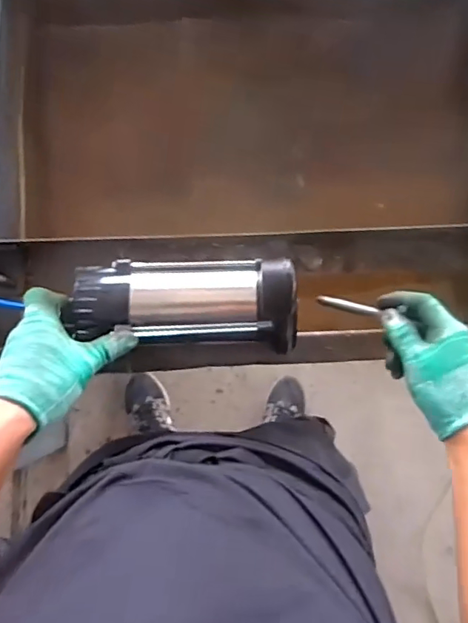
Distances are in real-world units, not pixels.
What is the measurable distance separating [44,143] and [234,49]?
0.341 meters

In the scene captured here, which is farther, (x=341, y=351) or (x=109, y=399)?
(x=109, y=399)

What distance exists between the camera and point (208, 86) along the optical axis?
841mm

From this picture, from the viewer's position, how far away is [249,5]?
76.3 centimetres

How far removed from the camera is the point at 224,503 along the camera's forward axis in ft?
1.244

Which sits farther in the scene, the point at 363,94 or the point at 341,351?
the point at 363,94

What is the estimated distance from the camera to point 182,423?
1400 mm

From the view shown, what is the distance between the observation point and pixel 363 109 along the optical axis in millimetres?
804

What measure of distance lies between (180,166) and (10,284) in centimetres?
38.7

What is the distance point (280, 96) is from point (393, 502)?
40.64 inches

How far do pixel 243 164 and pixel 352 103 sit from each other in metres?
0.209

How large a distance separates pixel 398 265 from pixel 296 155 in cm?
30.9

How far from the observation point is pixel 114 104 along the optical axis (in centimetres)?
85.8

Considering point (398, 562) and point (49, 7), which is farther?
point (398, 562)

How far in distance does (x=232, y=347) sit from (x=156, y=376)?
0.777 metres

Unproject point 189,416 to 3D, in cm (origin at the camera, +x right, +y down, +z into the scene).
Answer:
(-11.2, 27.8, 140.8)

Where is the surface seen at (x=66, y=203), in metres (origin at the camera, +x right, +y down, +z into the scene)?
(-0.258, -0.171, 0.831)

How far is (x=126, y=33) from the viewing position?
80.4cm

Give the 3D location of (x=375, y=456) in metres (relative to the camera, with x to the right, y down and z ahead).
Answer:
(0.384, 0.384, 1.350)

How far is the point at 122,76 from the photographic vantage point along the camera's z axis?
0.837 meters

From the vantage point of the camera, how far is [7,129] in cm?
72.9

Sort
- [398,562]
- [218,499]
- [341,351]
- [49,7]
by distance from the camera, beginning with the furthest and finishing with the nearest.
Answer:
[398,562]
[49,7]
[341,351]
[218,499]

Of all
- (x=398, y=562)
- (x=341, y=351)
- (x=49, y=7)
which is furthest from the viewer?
(x=398, y=562)
